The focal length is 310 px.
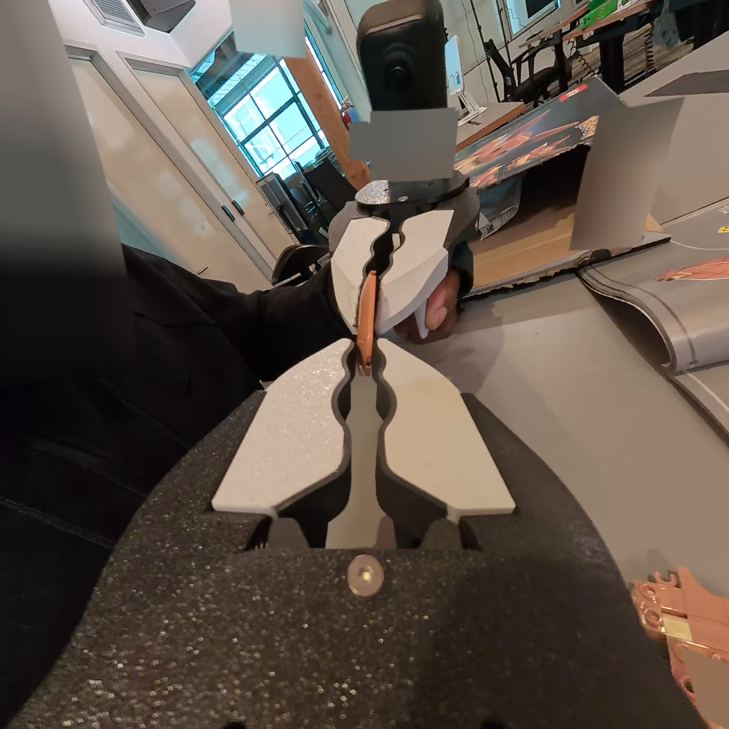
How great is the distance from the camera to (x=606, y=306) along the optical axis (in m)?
0.232

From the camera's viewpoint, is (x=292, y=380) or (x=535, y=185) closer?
(x=292, y=380)

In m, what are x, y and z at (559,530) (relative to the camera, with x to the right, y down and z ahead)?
(0.038, 0.033, 0.060)

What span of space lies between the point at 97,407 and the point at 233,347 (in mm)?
142

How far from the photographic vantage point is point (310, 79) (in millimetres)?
2272

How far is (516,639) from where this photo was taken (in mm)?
43

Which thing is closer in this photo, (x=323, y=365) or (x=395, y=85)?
(x=323, y=365)

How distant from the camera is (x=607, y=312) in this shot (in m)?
0.227

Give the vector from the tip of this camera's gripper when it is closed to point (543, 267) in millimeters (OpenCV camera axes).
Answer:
(158, -76, 126)

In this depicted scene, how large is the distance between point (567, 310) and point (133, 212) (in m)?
2.604

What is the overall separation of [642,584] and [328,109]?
308.3 cm

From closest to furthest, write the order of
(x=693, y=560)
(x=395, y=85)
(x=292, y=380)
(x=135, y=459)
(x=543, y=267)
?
(x=292, y=380), (x=693, y=560), (x=395, y=85), (x=135, y=459), (x=543, y=267)

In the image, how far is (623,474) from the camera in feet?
0.504

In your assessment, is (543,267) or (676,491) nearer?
(676,491)

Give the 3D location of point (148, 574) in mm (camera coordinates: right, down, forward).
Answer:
(-37, 36, 52)

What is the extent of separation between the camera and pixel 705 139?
0.313m

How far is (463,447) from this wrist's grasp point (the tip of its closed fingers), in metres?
0.078

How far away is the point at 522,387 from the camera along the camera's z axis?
0.221 m

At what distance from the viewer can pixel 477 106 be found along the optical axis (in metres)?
1.798

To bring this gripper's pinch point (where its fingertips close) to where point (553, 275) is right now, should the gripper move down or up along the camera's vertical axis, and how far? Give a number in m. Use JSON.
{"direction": "up", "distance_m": 0.075}

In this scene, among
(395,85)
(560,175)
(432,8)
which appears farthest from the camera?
(560,175)

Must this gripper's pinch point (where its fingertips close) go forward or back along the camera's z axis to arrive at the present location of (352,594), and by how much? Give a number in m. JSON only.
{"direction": "back", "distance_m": 0.096}

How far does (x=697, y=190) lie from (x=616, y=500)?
30.3cm

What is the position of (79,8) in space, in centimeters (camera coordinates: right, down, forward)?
(-209.2, -261.0, 224.5)

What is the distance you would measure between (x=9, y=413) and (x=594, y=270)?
1.366ft

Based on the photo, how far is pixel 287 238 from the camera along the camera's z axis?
406.7 centimetres

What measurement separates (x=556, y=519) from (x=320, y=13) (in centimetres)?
689.6
